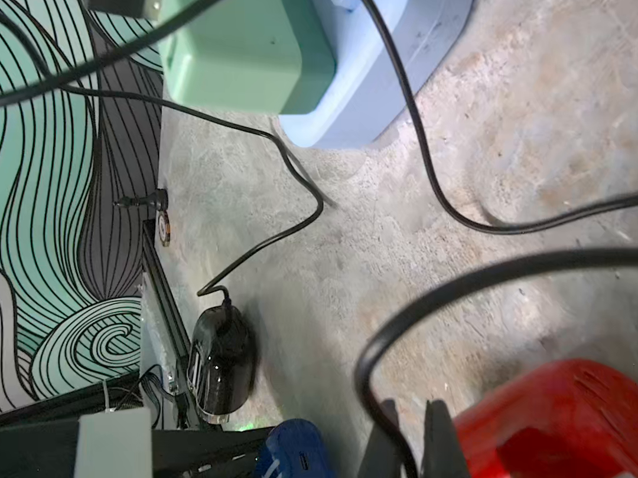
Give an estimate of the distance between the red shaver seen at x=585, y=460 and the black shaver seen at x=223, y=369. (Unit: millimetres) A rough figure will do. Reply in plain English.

The distance is about 254 millimetres.

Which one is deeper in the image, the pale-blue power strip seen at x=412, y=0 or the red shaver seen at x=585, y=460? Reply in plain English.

The pale-blue power strip lies farther out.

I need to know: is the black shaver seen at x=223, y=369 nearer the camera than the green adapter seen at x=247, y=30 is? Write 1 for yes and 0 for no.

0

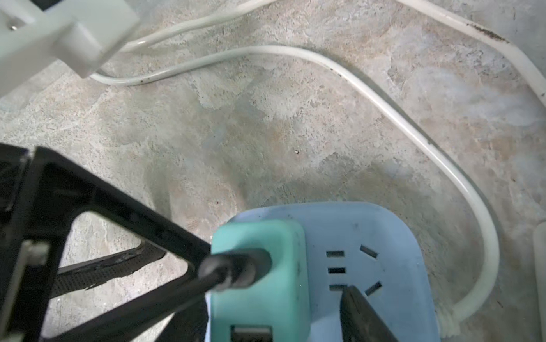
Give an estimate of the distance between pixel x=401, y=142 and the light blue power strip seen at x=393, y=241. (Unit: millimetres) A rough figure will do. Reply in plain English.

The distance is about 59 millimetres.

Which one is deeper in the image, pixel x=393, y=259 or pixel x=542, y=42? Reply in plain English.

Pixel x=542, y=42 lies farther out.

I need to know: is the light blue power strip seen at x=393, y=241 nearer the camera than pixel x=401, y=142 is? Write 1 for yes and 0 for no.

1

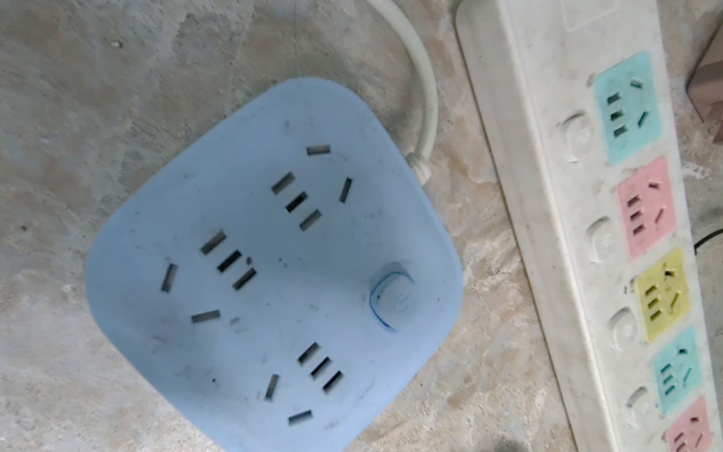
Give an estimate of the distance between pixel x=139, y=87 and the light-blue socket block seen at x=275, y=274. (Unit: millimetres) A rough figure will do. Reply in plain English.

The distance is about 69 millimetres.

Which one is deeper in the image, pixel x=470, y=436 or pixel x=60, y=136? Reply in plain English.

Pixel x=470, y=436 lies farther out.

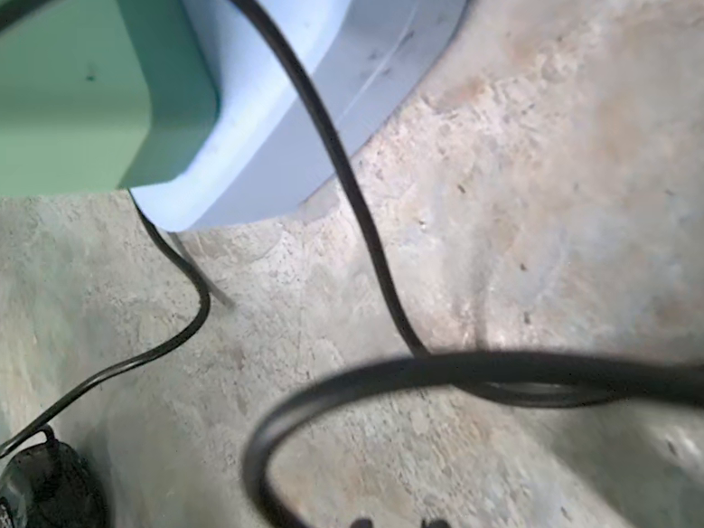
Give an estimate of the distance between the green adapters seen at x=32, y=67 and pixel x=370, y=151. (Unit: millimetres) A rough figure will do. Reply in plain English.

The distance is about 60 millimetres.

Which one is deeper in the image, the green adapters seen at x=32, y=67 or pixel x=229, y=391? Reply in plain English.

Pixel x=229, y=391 lies farther out.

